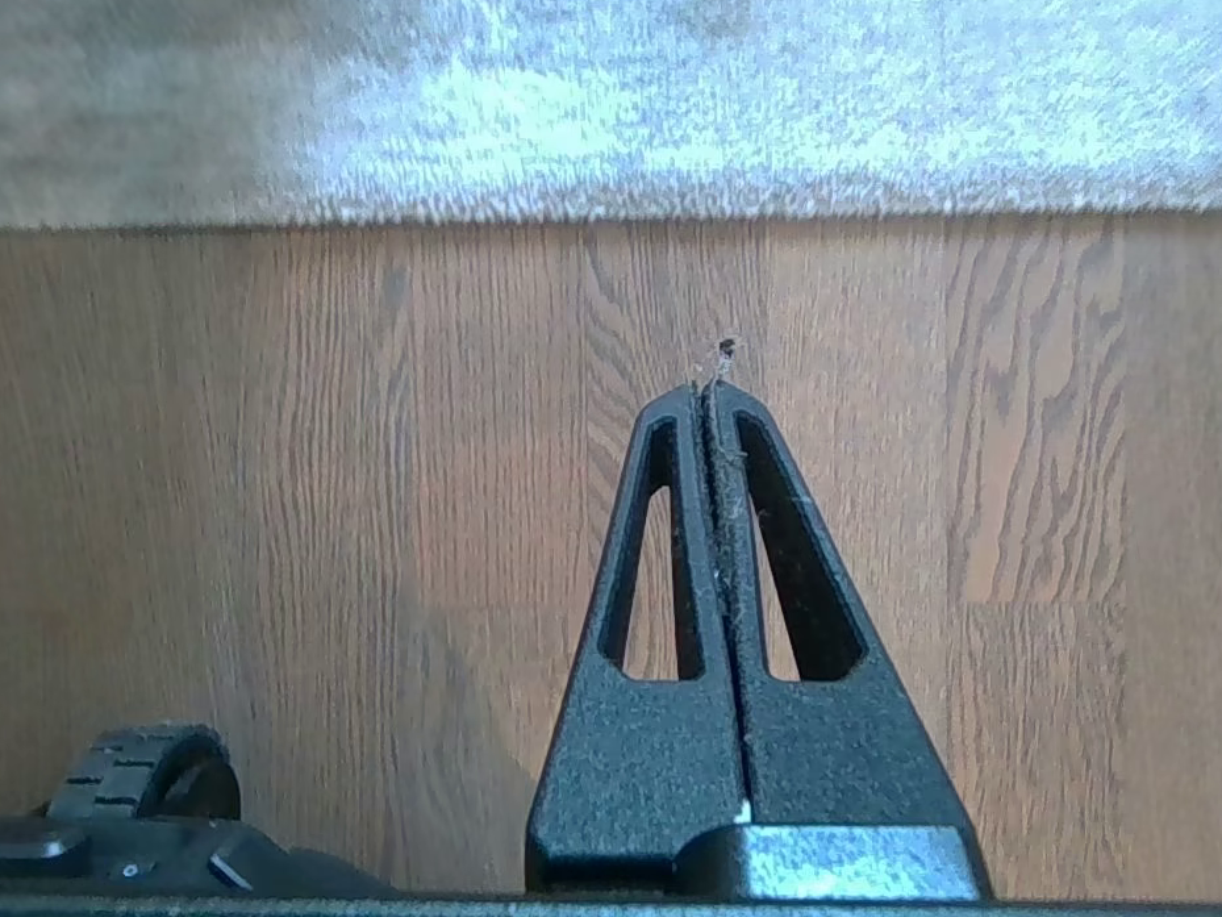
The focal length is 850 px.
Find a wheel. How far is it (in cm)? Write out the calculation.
Position in the image: (153, 770)
Endpoints: (71, 772), (234, 772)
Size in the image = 234 − 71 = 163 px
Real size ≈ 9.9 cm
Distance = focal length × real size / size in the image = 850 × 9.9 / 163 = 51.6 cm
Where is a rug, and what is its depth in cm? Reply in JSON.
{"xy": [130, 96], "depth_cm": 59.2}
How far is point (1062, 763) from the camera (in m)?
0.585
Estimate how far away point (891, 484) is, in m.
0.588
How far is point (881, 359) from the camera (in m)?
0.588
